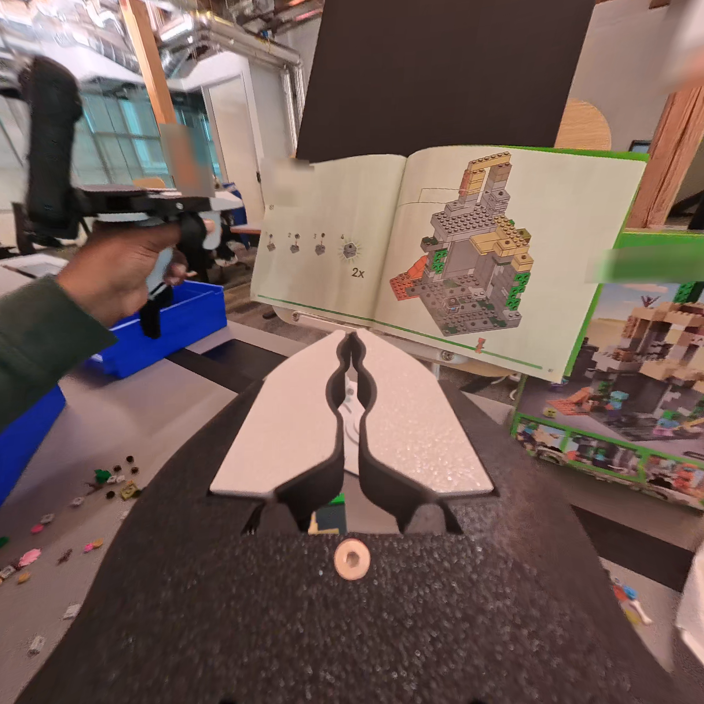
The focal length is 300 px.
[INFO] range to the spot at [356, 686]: 0.04 metres
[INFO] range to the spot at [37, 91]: 0.21 metres
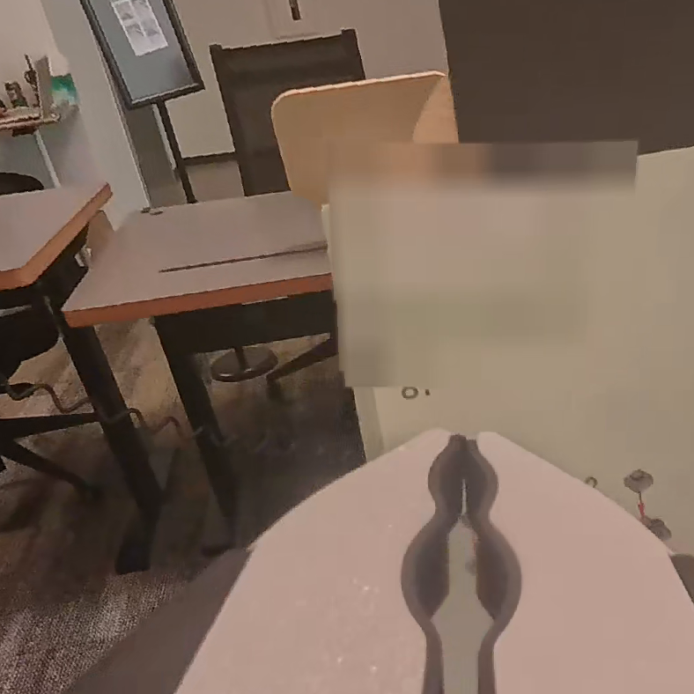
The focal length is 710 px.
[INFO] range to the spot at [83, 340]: 1.76 metres
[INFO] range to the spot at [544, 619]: 0.08 metres
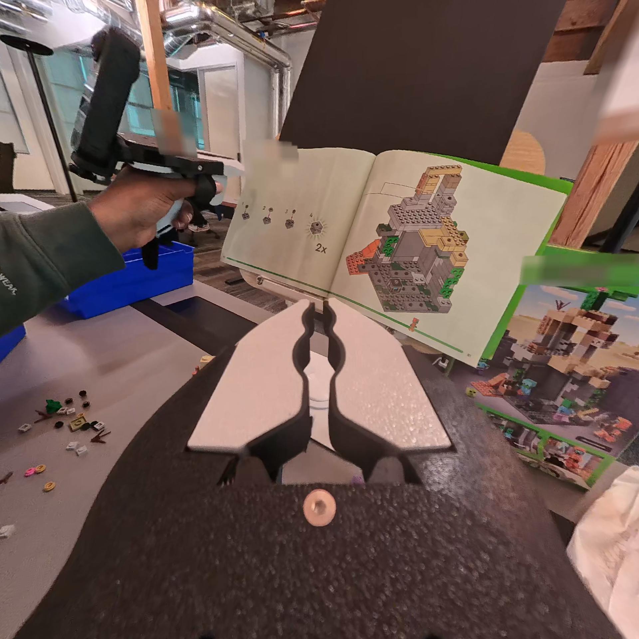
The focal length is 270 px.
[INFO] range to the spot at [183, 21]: 3.30 metres
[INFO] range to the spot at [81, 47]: 4.28 metres
